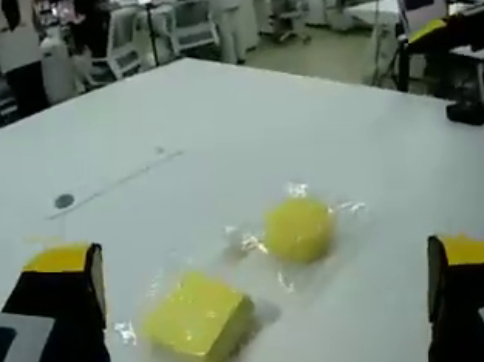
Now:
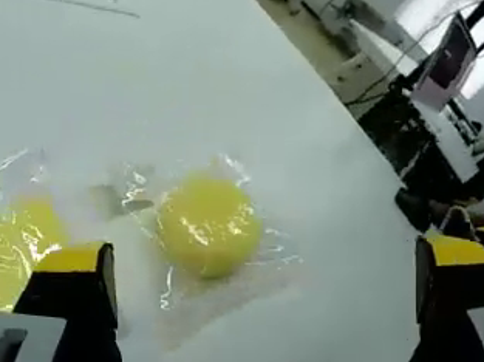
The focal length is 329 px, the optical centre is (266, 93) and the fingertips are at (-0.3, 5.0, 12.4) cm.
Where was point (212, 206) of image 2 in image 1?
[290, 216]
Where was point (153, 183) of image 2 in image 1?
[254, 230]
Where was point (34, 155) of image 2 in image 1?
[177, 255]
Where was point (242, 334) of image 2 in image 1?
[355, 279]
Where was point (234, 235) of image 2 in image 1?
[315, 224]
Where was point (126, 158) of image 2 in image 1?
[228, 225]
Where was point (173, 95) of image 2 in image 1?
[238, 174]
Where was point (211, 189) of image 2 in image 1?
[284, 207]
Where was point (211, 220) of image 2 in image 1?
[294, 225]
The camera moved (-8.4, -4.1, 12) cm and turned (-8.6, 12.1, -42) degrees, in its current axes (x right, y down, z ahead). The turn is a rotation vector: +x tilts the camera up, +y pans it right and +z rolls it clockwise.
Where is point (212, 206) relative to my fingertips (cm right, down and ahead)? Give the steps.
Same point in image 1: (290, 216)
Lens distortion: small
Without the rotation = (290, 216) rotated by (8.6, -12.1, 42) degrees = (156, 130)
Parallax in y = 130 - 206 = -76 px
Pixels from centre = 130 - 93 = 37 px
Depth = (focal length · move down - pixels from centre · move ahead) / parallax = (329 · (-4.1) - 37 · 12) / (-76) = (-1348.9 - 444) / (-76) = -1792.9 / (-76) = 23.6 cm
Right of the camera ≈ -4.0 cm
Down from the camera ≈ 8.6 cm
Offset = (right, down, depth) - fingertips = (-4.0, 8.6, 23.6) - (-0.3, 5.0, 12.4) = (-3.7, 3.6, 11.2) cm
Would the fingertips close on that exact spot? no
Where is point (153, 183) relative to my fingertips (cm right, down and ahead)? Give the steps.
Same point in image 1: (254, 230)
Lens distortion: significant, but it mostly cancels in the depth
Without the rotation = (254, 230) rotated by (8.6, -12.1, 42) degrees = (117, 117)
Parallax in y = 117 - 183 = -66 px
Pixels from centre = 117 - 93 = 24 px
Depth = (focal length · move down - pixels from centre · move ahead) / parallax = (329 · (-4.1) - 24 · 12) / (-66) = (-1348.9 - 288) / (-66) = -1636.9 / (-66) = 24.8 cm
Right of the camera ≈ -9.2 cm
Down from the camera ≈ 7.3 cm
Offset = (right, down, depth) - fingertips = (-9.2, 7.3, 24.8) - (-0.3, 5.0, 12.4) = (-8.9, 2.3, 12.4) cm
Would the fingertips close on that exact spot? no
